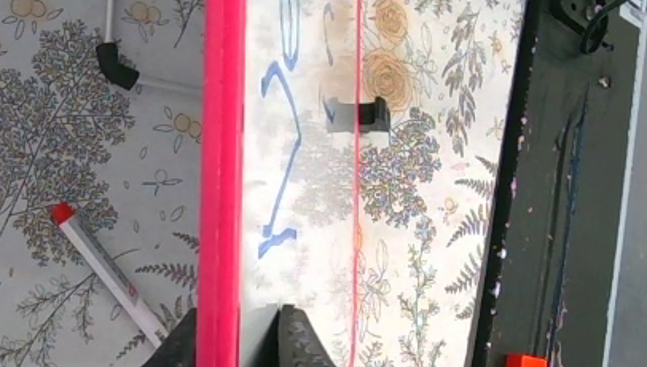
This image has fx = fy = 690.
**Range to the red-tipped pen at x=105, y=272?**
31.6 cm.

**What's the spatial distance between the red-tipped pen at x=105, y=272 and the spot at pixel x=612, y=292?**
40.4 cm.

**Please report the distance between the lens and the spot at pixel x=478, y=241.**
47.6 cm.

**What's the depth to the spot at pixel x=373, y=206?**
42.7 cm.

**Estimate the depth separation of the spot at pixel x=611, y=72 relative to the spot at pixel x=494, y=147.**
8.4 cm.

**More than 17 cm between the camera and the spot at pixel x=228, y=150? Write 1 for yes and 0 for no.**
0

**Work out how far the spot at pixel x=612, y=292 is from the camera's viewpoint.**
55.0 cm.

